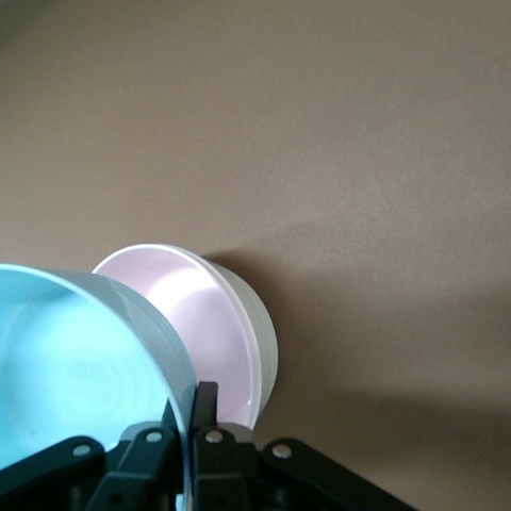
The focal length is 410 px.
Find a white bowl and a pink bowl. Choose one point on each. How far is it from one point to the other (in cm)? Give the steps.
White bowl: pixel (261, 339), depth ≈ 19.3 cm
Pink bowl: pixel (190, 318), depth ≈ 24.8 cm
Gap across the image ≈ 3.8 cm
Depth gap = 24.8 - 19.3 = 5.5 cm
Distance = √(gap across the image² + depth gap²) = √(3.8² + 5.5²) = 6.7 cm
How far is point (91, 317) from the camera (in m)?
0.163
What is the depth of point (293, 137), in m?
0.225
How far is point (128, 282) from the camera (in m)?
0.246
